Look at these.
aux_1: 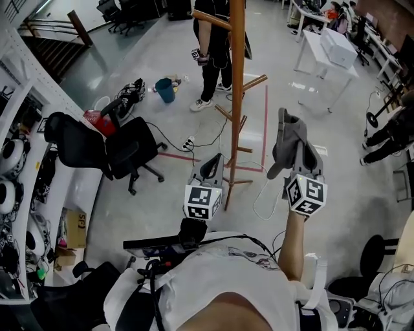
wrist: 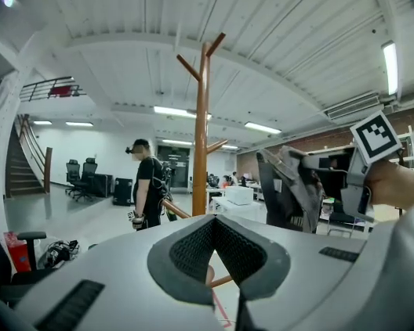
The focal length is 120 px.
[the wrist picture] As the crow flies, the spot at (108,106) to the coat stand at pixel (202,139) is 3.5 metres.
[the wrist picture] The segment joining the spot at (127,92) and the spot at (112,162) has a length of 2.5 metres.
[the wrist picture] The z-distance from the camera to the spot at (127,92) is 2.0 metres.
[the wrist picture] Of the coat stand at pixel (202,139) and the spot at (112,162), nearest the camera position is the coat stand at pixel (202,139).
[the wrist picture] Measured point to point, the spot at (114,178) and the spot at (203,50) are 4.5 metres apart.
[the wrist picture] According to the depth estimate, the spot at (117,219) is 2.5 metres from the camera.
